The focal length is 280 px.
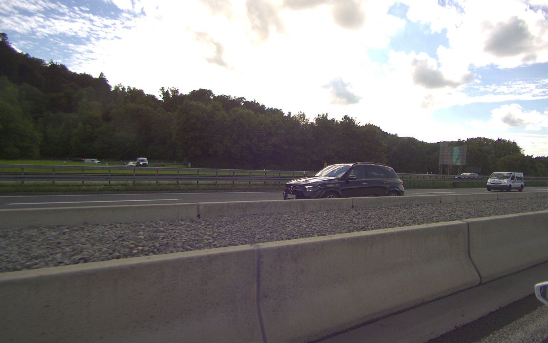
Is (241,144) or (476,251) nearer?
(476,251)

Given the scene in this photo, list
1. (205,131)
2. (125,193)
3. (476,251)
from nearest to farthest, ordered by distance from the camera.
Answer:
1. (476,251)
2. (125,193)
3. (205,131)

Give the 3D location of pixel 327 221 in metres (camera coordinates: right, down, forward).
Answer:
(0.83, 0.75, 4.52)

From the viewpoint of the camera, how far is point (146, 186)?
56.8 feet

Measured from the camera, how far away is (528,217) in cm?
546

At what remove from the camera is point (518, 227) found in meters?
5.20

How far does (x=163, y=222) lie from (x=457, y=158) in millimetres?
74987

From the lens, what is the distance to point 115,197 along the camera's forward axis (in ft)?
41.4

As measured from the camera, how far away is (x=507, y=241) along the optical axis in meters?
4.90

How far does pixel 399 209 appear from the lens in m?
6.10

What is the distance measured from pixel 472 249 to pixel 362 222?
5.36 ft

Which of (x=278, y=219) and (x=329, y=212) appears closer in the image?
(x=278, y=219)

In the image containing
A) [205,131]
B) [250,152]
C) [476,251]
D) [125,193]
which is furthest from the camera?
[250,152]

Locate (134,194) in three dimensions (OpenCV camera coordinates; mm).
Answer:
(-7372, 1029, 14629)

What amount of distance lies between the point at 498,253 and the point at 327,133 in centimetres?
5410

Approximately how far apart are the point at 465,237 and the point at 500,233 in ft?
3.48

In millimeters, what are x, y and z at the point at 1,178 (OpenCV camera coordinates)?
(-14040, 242, 14357)

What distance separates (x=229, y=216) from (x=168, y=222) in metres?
1.00

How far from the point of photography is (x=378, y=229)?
436cm

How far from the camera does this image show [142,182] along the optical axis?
1845cm

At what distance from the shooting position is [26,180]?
52.1 feet

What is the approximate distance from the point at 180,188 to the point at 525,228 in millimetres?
16881

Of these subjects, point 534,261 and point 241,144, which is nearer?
point 534,261
